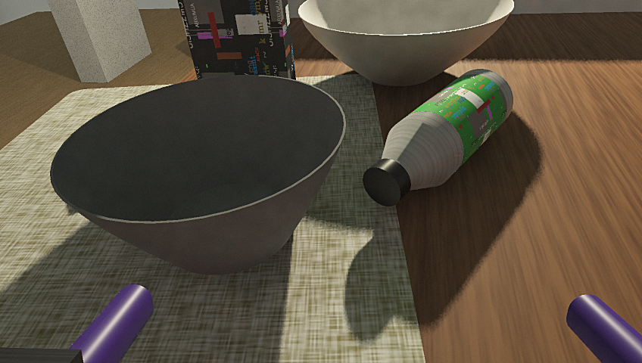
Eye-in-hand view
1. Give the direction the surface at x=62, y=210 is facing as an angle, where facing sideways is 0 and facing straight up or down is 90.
around 90°
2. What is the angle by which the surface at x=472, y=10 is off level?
around 51°
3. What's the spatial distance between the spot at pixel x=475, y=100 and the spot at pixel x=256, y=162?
around 0.176 m
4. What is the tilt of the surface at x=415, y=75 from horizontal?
around 42°
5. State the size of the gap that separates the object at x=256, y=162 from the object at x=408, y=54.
around 0.109 m
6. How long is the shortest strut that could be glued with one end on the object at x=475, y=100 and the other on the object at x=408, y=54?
around 0.033 m
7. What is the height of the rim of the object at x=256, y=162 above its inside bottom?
around 0.075 m
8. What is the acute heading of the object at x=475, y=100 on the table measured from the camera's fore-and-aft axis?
around 43°
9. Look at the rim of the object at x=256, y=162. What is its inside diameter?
around 0.168 m
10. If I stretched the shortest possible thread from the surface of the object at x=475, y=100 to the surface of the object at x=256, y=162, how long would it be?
around 0.028 m
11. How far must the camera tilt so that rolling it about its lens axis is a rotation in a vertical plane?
around 36°
